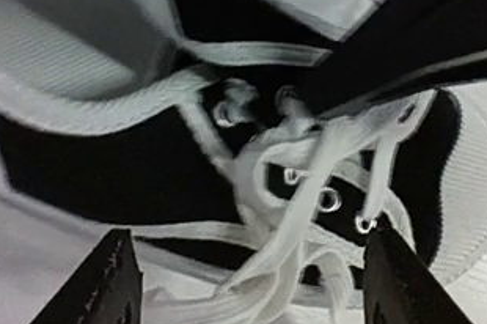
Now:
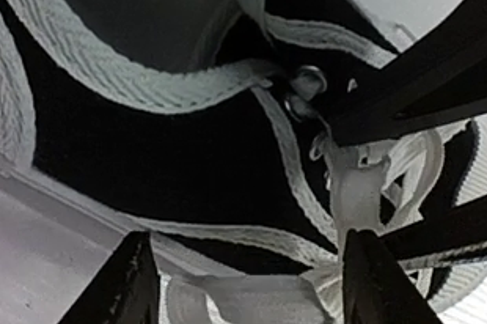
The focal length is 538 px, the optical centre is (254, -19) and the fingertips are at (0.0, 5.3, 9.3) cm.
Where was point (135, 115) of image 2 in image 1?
[73, 139]
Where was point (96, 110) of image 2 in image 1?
[42, 140]
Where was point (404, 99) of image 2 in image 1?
[341, 94]
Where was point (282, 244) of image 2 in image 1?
[238, 236]
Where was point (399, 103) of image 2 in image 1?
[338, 97]
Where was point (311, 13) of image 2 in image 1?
[226, 34]
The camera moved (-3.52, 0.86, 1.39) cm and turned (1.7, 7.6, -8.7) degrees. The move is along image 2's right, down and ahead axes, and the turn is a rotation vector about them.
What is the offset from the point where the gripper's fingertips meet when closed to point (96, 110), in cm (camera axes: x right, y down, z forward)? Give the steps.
In image 1: (42, 140)
Lens distortion: too large to triangulate
Depth by eye ≈ 9.2 cm
Right of the camera = (x - centre x) · depth / focal length = (96 - 254) · 9.2 / 538 = -2.7 cm
Down from the camera = (y - centre y) · depth / focal length = (110 - (-19)) · 9.2 / 538 = 2.2 cm
From the fingertips = (right, down, depth) - fingertips = (-2.7, 2.2, 9.2) - (0.0, 5.3, 9.3) = (-2.7, -3.1, -0.1) cm
Between the fingers? no
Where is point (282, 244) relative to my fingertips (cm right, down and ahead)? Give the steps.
In image 1: (238, 236)
Lens distortion: large, but it mostly cancels out here
Corrected for the turn = (238, 236) rotated by (-1.7, -7.6, 8.7) degrees = (124, 250)
Parallax in x = 124 - 282 = -158 px
Pixels from centre = 124 - 254 = -130 px
Depth = (focal length · move right - pixels from centre · move ahead) / parallax = (538 · (-3.52) - (-130) · 1.39) / (-158) = (-1893.76 - (-180.7)) / (-158) = -1713.06 / (-158) = 10.8 cm
Right of the camera ≈ 0.6 cm
Down from the camera ≈ 5.7 cm
From the fingertips = (right, down, depth) - fingertips = (0.6, 5.7, 10.8) - (0.0, 5.3, 9.3) = (0.6, 0.4, 1.5) cm
Between the fingers? maybe
